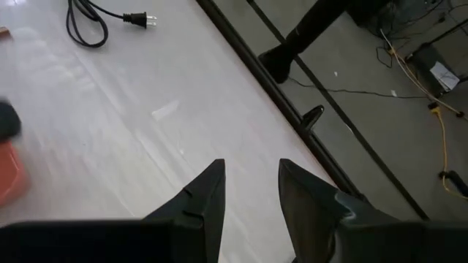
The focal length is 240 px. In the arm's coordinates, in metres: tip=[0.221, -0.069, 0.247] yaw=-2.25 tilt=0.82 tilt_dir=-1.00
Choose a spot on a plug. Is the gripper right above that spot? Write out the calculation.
Plug: pixel (139, 18)
Spot straight below the gripper: (180, 213)
Error right in the image ≈ -0.100 m
Error up in the image ≈ 0.302 m
Image right, in the arm's axes = (cos(yaw), sin(yaw)) = (cos(-2.25), sin(-2.25)) = (-0.628, -0.778)
Image up, in the arm's axes = (-sin(yaw), cos(yaw)) = (0.778, -0.628)
Move = error right · image right + error up · image up = -0.100 · (-0.628, -0.778) + 0.302 · (0.778, -0.628) = (0.298, -0.112) m
Target = tip + move = (0.221, -0.069) + (0.298, -0.112) = (0.519, -0.181) m
Length of the move = √(0.298² + (-0.112)²) = 0.318 m
Lined up (within 0.02 m)? 0.318 ≥ 0.02, so no
